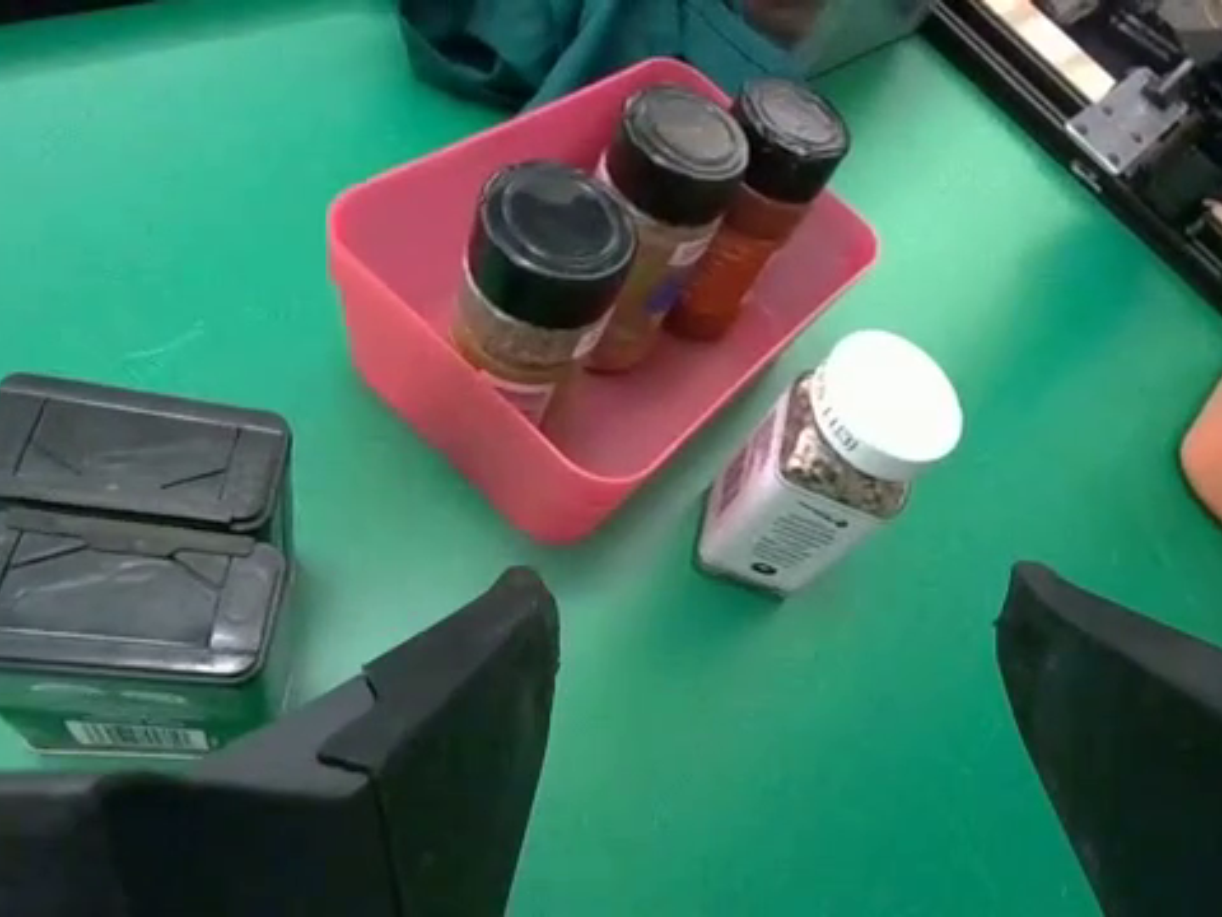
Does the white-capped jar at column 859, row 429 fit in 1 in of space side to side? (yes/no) No
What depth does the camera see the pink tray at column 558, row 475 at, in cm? 24.2 cm
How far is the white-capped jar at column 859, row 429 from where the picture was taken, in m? 0.228 m
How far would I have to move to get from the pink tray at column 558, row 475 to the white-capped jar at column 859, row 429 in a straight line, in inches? 3.4 in
